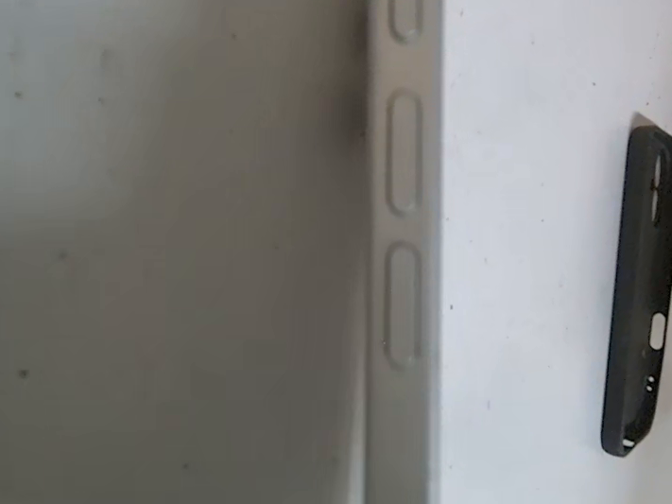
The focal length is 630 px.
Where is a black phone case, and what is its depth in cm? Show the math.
Location: (656, 152)
Endpoints: (628, 453), (659, 128)
Apparent size = sqrt((659 - 628)^2 + (453 - 128)^2) = 326 px
Actual size: about 15.3 cm
Depth = focal length * actual size / apparent size = 630 * 15.3 / 326 = 29.6 cm
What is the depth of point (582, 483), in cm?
27.9
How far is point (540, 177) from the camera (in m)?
0.209
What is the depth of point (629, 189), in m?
0.299
